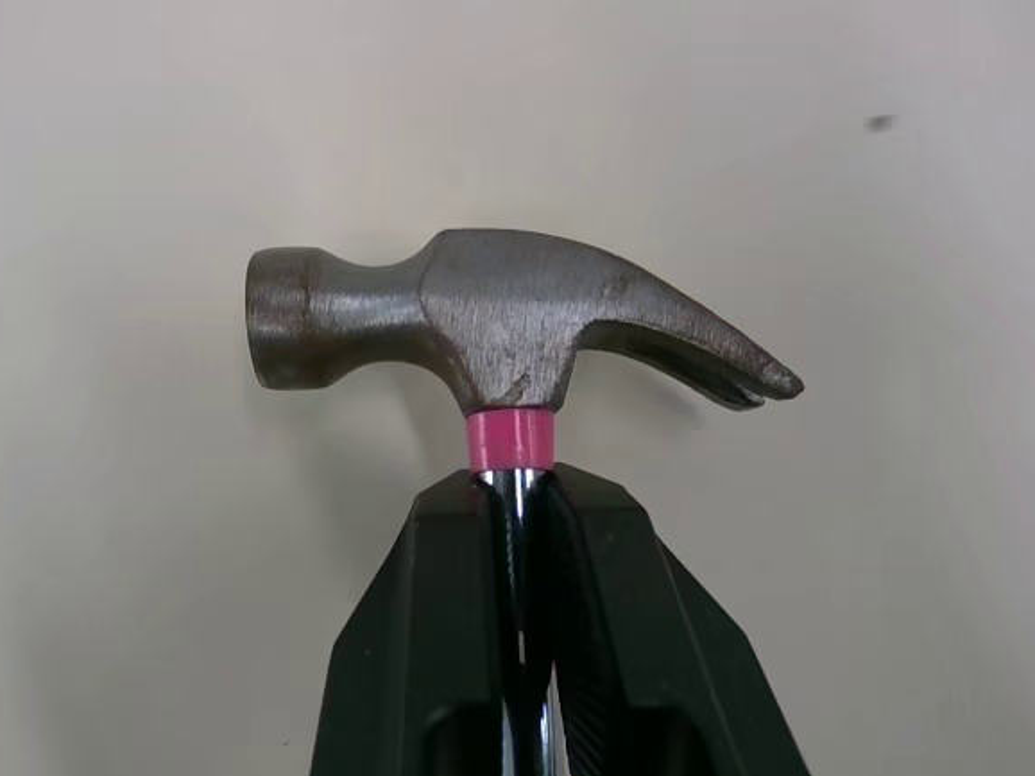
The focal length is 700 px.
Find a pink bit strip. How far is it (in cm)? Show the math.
Location: (504, 438)
Opposite edges: (468, 441), (553, 437)
Size in the image = √((553 - 468)² + (441 - 437)²) = 85 px
Actual size ≈ 1.1 cm
Distance from the camera = focal length · actual size / size in the image = 700 · 1.1 / 85 = 9.1 cm
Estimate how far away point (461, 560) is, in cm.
7.0
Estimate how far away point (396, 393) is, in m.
0.126
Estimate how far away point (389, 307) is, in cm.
9.3
